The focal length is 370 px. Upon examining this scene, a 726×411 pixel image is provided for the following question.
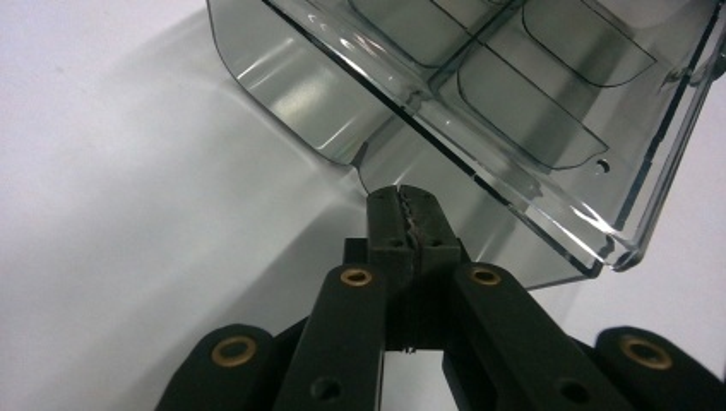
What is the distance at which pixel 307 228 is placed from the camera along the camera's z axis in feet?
0.388

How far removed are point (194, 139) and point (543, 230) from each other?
120 millimetres

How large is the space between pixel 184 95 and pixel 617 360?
0.440 ft

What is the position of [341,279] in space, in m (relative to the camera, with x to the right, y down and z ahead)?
(-0.004, 0.014, 0.071)

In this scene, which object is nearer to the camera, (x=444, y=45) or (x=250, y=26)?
(x=250, y=26)

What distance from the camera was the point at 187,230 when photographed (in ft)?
0.358

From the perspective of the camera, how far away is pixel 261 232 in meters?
0.114

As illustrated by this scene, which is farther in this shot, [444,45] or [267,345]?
[444,45]

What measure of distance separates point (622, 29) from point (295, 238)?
0.205 metres

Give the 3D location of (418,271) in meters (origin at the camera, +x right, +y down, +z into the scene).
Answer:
(0.012, 0.014, 0.078)

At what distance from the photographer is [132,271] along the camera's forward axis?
0.333ft

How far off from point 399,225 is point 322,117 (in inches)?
2.11

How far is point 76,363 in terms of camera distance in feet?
0.299

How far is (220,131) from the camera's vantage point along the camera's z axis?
0.123 meters

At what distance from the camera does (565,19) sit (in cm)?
18.8

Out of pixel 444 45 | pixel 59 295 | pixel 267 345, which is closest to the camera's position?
pixel 267 345

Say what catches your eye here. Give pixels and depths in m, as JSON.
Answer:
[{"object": "box", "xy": [478, 95], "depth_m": 0.154}]

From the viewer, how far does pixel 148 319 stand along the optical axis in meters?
0.099
